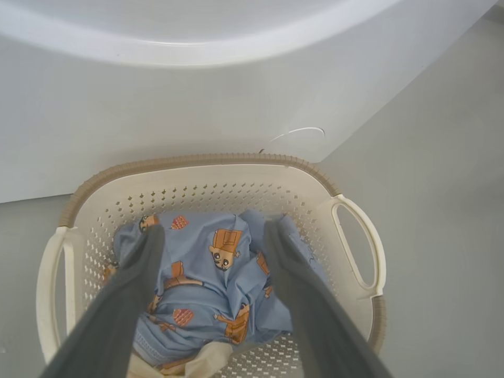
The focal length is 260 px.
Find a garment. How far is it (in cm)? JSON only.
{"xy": [215, 305], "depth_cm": 25.5}
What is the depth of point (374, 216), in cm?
45.5
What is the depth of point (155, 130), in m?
0.250
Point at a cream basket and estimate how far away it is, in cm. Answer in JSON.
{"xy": [232, 182], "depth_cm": 30.5}
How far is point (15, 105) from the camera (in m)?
0.178
